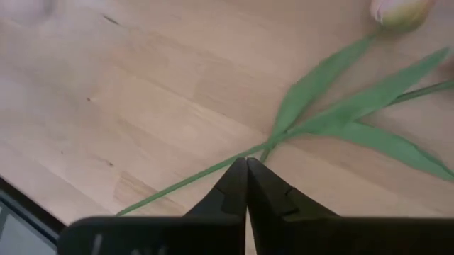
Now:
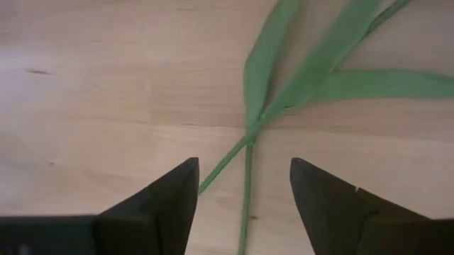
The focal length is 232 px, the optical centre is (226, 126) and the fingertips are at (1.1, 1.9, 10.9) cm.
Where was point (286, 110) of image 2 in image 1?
[307, 134]
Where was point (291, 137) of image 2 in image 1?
[300, 156]
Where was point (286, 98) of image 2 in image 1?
[312, 125]
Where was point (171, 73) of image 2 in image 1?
[227, 69]
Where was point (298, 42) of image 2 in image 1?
[336, 87]
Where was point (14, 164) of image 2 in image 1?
[54, 88]
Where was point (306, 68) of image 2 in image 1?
[335, 110]
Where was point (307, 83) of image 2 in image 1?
[333, 121]
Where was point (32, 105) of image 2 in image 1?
[94, 46]
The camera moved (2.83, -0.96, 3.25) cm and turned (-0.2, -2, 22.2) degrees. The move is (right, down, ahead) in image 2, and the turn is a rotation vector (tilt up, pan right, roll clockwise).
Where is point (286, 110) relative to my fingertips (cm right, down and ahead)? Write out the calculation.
In image 1: (307, 134)
Lens distortion: small
Without the rotation = (307, 134) rotated by (0.2, 2, -22.2) degrees = (313, 100)
Disparity in x = 313 - 286 = 27 px
Pixels from centre = 313 - 226 = 87 px
Depth = (focal length * move right - pixels from centre * move ahead) / disparity = (232 * 2.83 - 87 * 3.25) / 27 = (656.56 - 282.75) / 27 = 373.81 / 27 = 13.8 cm
Right of the camera = (x - centre x) * depth / focal length = (286 - 226) * 13.8 / 232 = 3.6 cm
Down from the camera = (y - centre y) * depth / focal length = (110 - 126) * 13.8 / 232 = -1.0 cm
Offset = (right, down, depth) - fingertips = (3.6, -1.0, 13.8) - (1.1, 1.9, 10.9) = (2.5, -2.9, 2.9) cm
Between the fingers? no
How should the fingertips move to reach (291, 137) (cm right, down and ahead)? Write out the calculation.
In image 1: (300, 156)
Lens distortion: small
Without the rotation = (300, 156) rotated by (0.2, 2, -22.2) degrees = (315, 123)
Disparity in x = 315 - 291 = 24 px
Pixels from centre = 315 - 226 = 89 px
Depth = (focal length * move right - pixels from centre * move ahead) / disparity = (232 * 2.83 - 89 * 3.25) / 24 = (656.56 - 289.25) / 24 = 367.31 / 24 = 15.3 cm
Right of the camera = (x - centre x) * depth / focal length = (291 - 226) * 15.3 / 232 = 4.3 cm
Down from the camera = (y - centre y) * depth / focal length = (137 - 126) * 15.3 / 232 = 0.7 cm
Offset = (right, down, depth) - fingertips = (4.3, 0.7, 15.3) - (1.1, 1.9, 10.9) = (3.2, -1.2, 4.4) cm
Between the fingers? no
